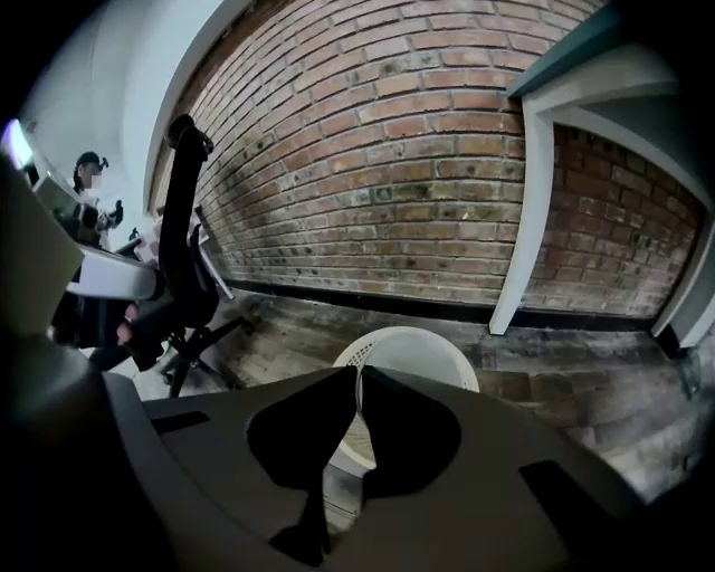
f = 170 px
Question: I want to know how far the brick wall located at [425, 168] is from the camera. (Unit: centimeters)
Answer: 38 cm

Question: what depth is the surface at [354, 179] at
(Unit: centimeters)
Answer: 47 cm

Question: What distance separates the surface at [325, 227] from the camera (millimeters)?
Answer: 613 mm

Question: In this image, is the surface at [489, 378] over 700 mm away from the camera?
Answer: nope

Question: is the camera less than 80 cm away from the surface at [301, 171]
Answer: yep

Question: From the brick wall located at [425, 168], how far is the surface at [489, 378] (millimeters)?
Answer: 662 mm

